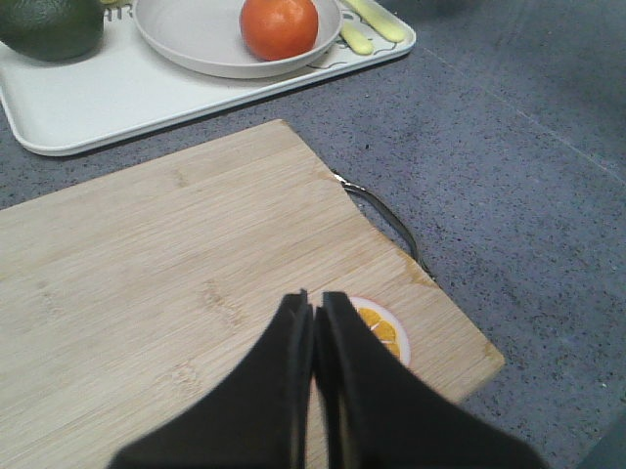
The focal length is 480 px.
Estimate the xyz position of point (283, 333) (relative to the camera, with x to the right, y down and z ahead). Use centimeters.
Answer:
(-0.6, 2.5, 9.9)

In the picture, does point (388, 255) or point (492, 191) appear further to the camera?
point (492, 191)

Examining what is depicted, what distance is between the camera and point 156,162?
0.339 m

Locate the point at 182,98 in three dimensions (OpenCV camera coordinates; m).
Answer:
(-0.111, -0.097, 0.408)

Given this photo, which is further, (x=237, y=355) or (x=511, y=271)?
(x=511, y=271)

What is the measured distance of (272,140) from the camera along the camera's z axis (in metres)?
0.362

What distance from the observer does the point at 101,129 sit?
1.222 ft

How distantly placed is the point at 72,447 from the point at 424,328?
181 mm

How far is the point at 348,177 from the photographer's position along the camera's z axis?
1.200 ft

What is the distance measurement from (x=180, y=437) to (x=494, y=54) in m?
0.527

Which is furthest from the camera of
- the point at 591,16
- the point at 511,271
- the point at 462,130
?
the point at 591,16

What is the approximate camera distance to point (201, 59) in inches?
17.69

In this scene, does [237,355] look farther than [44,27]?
No

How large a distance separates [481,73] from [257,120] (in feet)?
0.767

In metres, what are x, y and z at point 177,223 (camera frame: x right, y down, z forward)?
(-0.087, 0.007, 0.305)

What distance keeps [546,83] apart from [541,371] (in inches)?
12.30

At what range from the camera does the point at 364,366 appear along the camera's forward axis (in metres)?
0.083

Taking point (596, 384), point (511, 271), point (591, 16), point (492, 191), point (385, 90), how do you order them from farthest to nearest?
point (591, 16) → point (385, 90) → point (492, 191) → point (511, 271) → point (596, 384)

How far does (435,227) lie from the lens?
1.113 feet

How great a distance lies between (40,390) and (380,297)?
0.588 ft

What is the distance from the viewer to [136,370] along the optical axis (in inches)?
9.53

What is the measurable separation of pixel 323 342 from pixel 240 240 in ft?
0.645

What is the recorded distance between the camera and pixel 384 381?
0.078 m
